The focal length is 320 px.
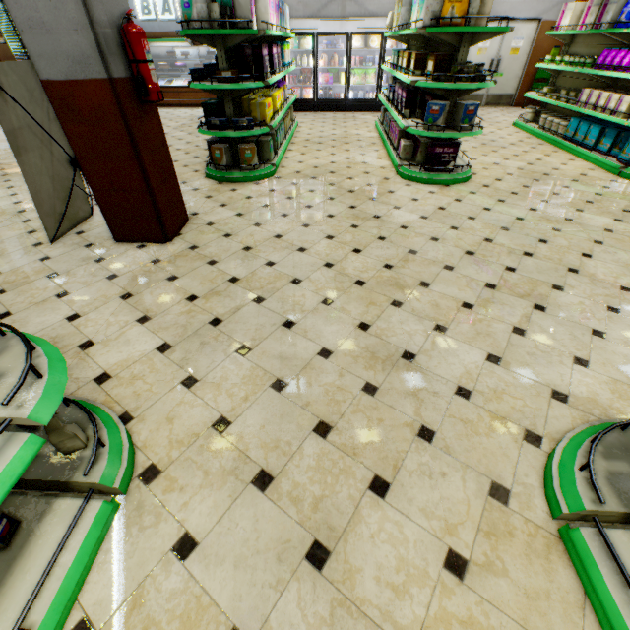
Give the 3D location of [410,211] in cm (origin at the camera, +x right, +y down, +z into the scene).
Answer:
(134, -145, 439)

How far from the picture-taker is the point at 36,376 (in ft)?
4.32

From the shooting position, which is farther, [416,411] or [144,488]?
[416,411]

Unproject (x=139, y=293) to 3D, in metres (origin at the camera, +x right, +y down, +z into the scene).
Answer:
(-1.66, -0.20, 2.98)

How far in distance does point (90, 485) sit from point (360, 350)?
1.80 meters

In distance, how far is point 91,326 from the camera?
2.64 m

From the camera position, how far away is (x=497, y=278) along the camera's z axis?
10.3 feet

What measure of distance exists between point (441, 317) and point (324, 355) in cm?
110

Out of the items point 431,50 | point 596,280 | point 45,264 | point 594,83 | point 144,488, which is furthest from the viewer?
point 594,83

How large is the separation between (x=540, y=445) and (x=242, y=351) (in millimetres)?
2017

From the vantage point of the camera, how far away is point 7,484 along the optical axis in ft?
3.35

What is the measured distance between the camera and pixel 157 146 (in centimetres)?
339

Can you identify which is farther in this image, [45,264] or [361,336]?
[45,264]

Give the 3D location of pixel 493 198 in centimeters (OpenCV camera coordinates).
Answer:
(268, -175, 472)

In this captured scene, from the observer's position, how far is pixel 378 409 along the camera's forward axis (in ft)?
6.66

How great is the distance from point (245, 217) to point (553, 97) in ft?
26.0

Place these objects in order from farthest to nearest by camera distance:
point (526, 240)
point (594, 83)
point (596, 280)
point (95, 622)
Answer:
point (594, 83)
point (526, 240)
point (596, 280)
point (95, 622)

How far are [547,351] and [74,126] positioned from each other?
4549 millimetres

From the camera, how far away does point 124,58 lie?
2826 millimetres

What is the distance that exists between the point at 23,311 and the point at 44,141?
196cm

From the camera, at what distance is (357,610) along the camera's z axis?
131 centimetres

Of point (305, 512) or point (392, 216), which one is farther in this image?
point (392, 216)

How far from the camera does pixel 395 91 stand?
6.38 metres
